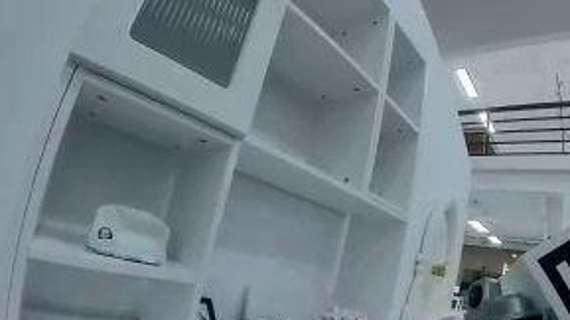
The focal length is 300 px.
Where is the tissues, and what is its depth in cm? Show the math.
Pixel: (127, 236)
Opposite edges: (92, 225), (167, 244)
Span in pixels = √((167 − 92)² + (244 − 225)²) = 77 px
True span ≈ 11.9 cm
Distance from the camera = focal length × true span ÷ span in pixels = 300 × 11.9 ÷ 77 = 46.4 cm
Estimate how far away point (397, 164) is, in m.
1.02
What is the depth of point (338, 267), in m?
1.10
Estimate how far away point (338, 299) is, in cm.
107.1
